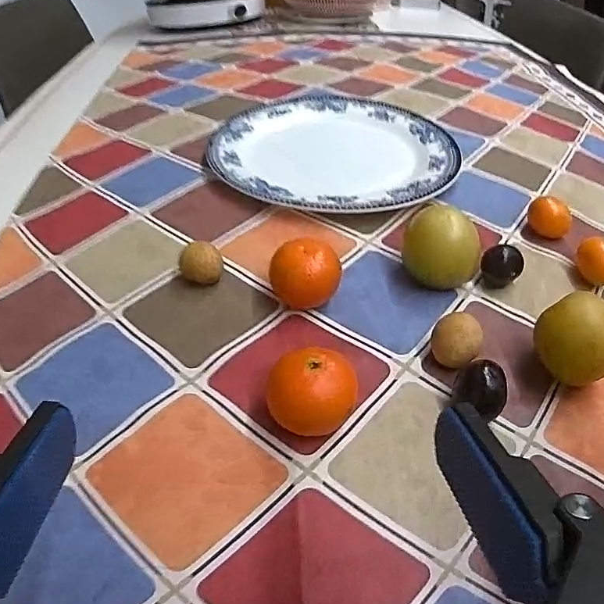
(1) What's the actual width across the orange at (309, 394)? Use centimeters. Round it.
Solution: Just about 4 centimeters.
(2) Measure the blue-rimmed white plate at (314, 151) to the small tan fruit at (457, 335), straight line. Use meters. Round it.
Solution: I get 0.24 meters.
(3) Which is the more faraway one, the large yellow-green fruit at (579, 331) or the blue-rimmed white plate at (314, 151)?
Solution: I think the blue-rimmed white plate.
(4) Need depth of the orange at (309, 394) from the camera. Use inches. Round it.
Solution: Roughly 8 inches.
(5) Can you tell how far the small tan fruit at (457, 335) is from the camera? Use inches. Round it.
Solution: Around 9 inches.
